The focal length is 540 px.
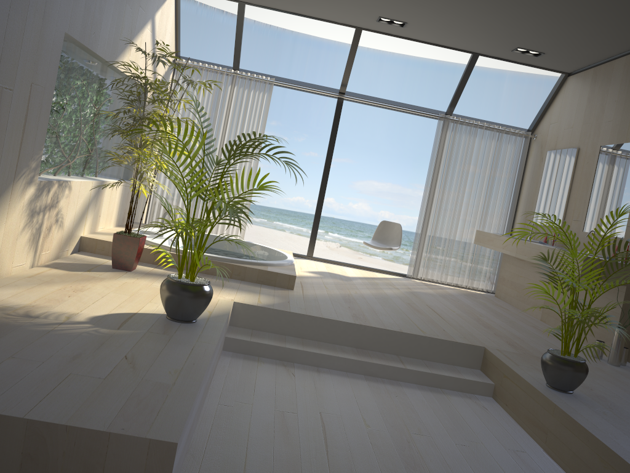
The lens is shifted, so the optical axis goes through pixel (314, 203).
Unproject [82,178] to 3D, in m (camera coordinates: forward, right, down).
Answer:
(4.42, -1.89, -0.21)

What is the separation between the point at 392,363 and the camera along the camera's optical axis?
12.0 feet

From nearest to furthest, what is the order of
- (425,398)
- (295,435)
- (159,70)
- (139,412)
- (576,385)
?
(139,412) → (295,435) → (576,385) → (425,398) → (159,70)

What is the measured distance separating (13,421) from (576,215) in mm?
5318

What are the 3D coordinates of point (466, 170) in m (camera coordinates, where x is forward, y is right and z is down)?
(6.83, 1.90, -0.41)

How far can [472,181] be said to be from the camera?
6.80 m

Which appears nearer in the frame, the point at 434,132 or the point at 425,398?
the point at 425,398

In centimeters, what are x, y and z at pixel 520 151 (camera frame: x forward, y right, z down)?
(681, 257, -66)

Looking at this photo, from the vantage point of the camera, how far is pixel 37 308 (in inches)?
110

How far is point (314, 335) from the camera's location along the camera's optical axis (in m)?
3.85

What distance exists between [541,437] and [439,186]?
409 centimetres

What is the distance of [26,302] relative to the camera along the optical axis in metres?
2.88

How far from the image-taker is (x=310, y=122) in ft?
55.8

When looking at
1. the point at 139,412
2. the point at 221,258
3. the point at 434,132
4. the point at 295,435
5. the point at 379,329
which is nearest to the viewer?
the point at 139,412

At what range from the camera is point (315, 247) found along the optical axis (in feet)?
56.4

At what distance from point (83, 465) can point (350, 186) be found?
613 inches

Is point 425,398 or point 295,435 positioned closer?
point 295,435

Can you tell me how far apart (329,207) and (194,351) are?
47.8 ft

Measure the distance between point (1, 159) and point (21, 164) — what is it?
0.24m

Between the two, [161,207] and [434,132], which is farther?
[434,132]

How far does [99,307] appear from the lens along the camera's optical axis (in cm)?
305

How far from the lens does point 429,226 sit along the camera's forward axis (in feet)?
22.4

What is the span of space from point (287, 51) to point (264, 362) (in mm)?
14495
